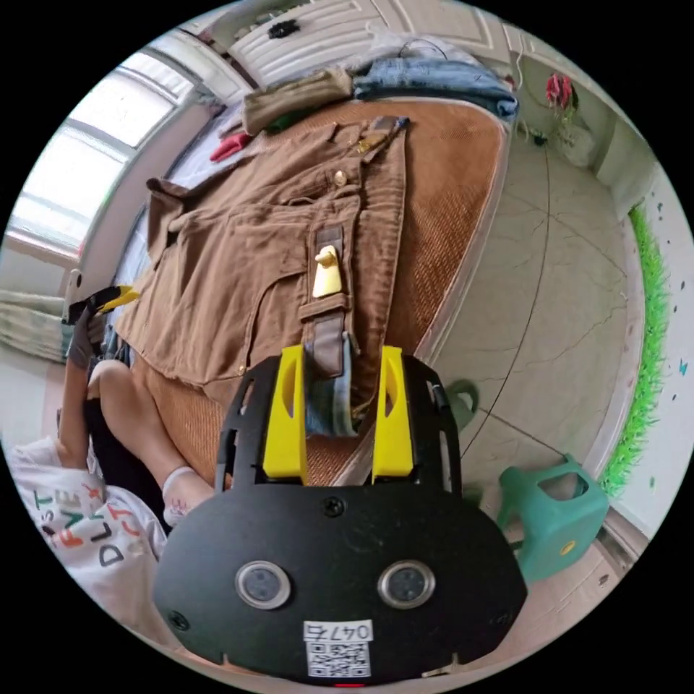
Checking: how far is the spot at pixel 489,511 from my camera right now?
614 mm or so.
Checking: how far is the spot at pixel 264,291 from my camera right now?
264 mm or so.
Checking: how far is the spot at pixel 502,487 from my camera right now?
590 mm or so.
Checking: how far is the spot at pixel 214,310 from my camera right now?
288 mm or so.
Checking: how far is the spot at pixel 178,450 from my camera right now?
329 mm or so.
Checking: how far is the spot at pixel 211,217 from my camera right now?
329 mm or so.
